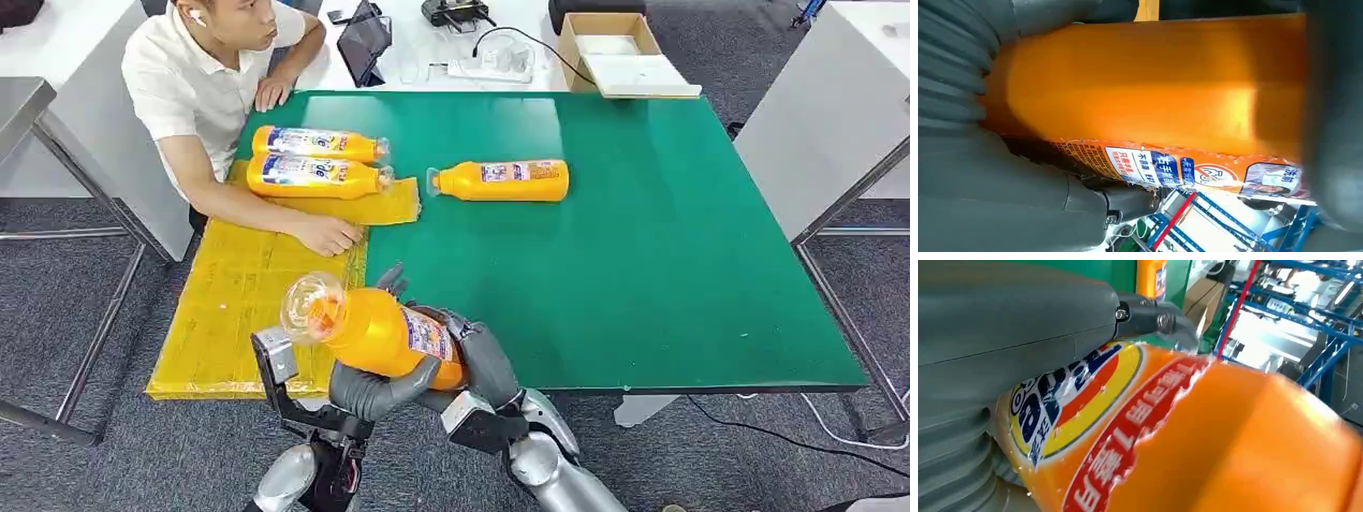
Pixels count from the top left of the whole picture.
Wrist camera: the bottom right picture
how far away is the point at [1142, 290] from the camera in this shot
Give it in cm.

Close to 54.5 centimeters.

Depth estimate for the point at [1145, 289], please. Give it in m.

It's roughly 0.535 meters from the lens.

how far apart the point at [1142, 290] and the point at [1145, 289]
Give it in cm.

It comes to 1.2 centimeters.

